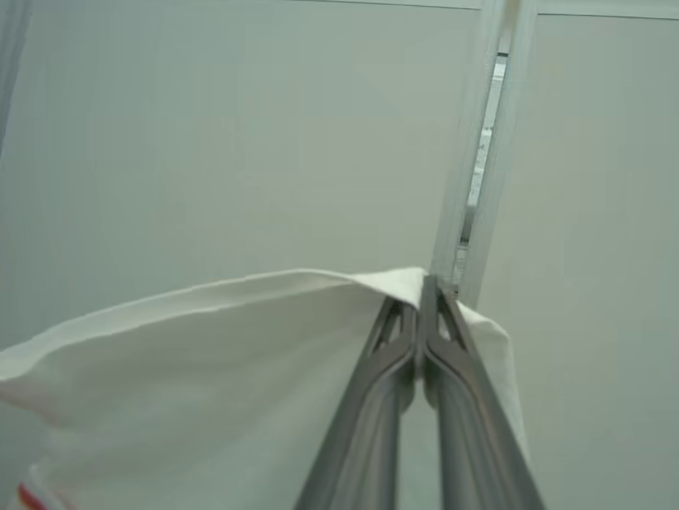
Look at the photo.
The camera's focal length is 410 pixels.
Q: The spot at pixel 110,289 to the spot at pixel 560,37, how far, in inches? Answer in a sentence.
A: Taking depth into account, the spot at pixel 110,289 and the spot at pixel 560,37 are 34.1 in apart.
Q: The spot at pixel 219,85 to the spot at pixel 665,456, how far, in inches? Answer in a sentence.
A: Taking depth into account, the spot at pixel 219,85 and the spot at pixel 665,456 are 34.8 in apart.
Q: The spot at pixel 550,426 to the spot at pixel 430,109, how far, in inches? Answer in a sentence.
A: Taking depth into account, the spot at pixel 550,426 and the spot at pixel 430,109 are 19.8 in apart.
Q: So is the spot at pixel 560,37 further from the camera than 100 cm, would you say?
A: No.
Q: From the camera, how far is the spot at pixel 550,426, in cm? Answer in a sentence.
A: From the lens, the spot at pixel 550,426 is about 54.4 cm away.
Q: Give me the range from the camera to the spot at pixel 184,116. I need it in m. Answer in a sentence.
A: Along the camera's viewing axis, the spot at pixel 184,116 is 0.745 m out.
